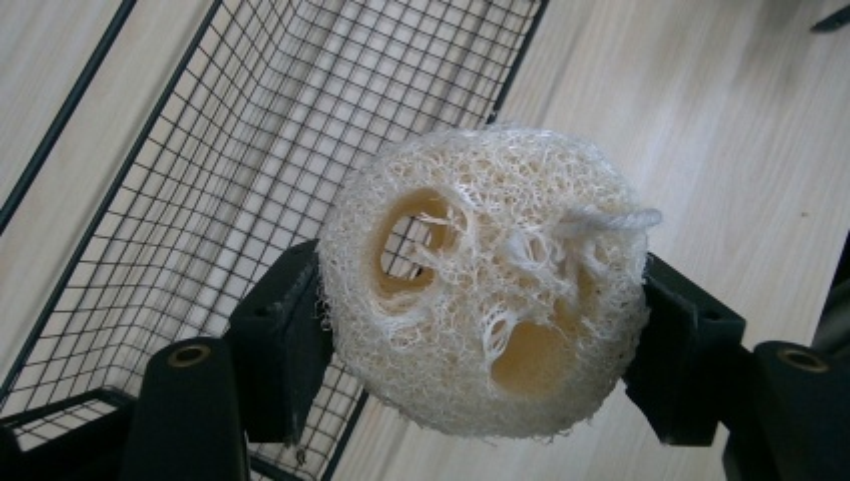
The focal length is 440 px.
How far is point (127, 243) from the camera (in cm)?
26.9
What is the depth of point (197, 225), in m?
0.273
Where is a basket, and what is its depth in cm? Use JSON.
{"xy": [313, 79], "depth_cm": 28.4}
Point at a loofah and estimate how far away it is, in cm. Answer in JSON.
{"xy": [486, 337], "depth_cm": 7.6}
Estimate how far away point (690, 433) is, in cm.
7.3
